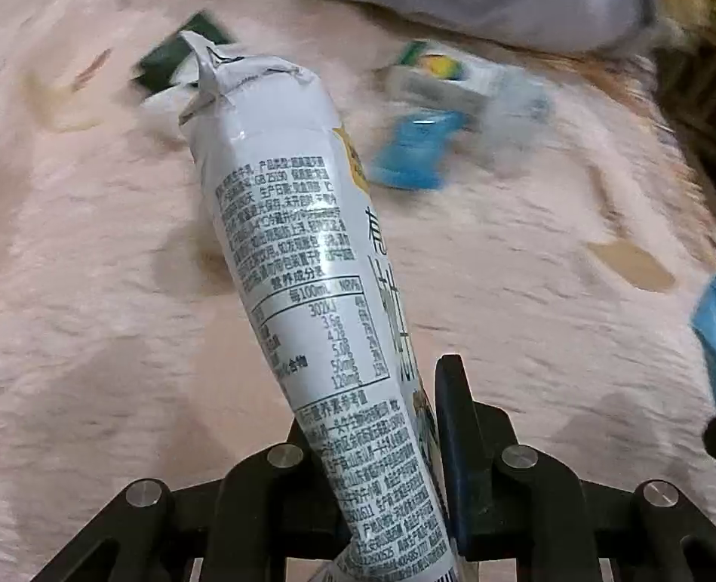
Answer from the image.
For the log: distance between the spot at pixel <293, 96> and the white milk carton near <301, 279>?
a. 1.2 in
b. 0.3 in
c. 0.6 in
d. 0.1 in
a. 1.2 in
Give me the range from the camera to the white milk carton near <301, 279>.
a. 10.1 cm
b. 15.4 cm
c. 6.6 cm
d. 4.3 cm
c. 6.6 cm
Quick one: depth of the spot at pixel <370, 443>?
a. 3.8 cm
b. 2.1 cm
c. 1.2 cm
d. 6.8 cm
d. 6.8 cm
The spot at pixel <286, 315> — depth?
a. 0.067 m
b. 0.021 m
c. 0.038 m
a. 0.067 m
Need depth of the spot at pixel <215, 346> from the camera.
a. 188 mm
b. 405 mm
a. 188 mm
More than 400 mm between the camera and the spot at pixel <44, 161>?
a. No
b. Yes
a. No
